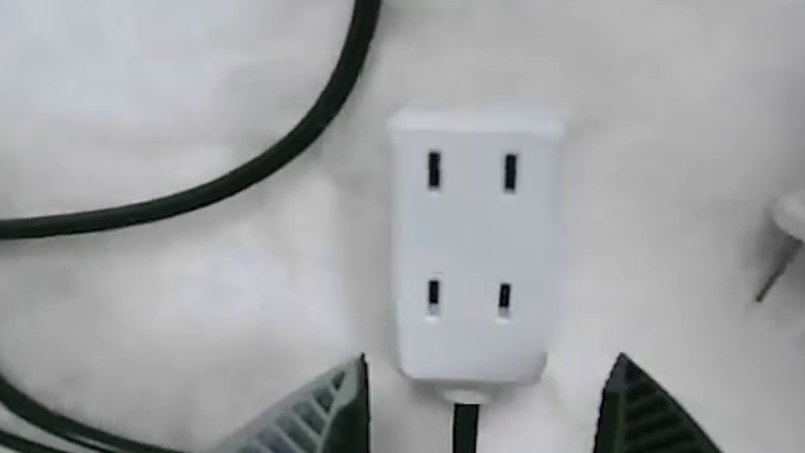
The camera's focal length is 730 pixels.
Measured across, the white outlet block at pixel (475, 240) comes to 3 centimeters.
From the table at pixel (87, 36) to the white outlet block at pixel (475, 240) it is 8 centimeters.
